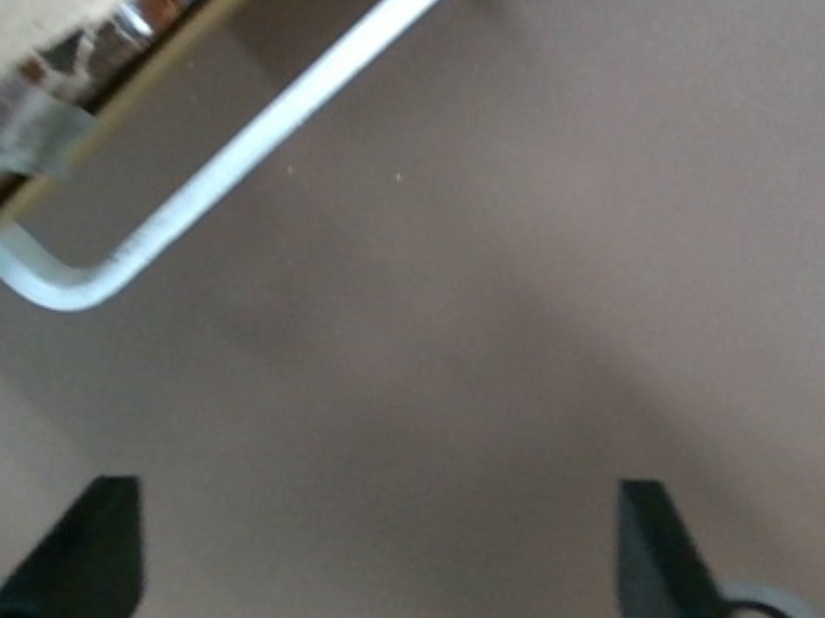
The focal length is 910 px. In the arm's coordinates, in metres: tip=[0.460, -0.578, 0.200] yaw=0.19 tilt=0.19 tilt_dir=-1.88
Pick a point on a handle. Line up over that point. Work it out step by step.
Handle: pixel (294, 106)
Where the gripper would land: (458, 200)
Error right in the image ~ -0.029 m
Error up in the image ~ 0.064 m
Image right, in the arm's axes = (cos(yaw), sin(yaw)) = (cos(0.19), sin(0.19)) = (0.982, 0.189)
Image up, in the arm's axes = (-sin(yaw), cos(yaw)) = (-0.189, 0.982)
Move = error right * image right + error up * image up = -0.029 * (0.982, 0.189) + 0.064 * (-0.189, 0.982) = (-0.041, 0.057) m
New position = tip + move = (0.460, -0.578) + (-0.041, 0.057) = (0.419, -0.521) m
Length of the move = sqrt((-0.041)**2 + 0.057**2) = 0.070 m
Lined up before the move (within 0.02 m)? 0.070 >= 0.02, so no
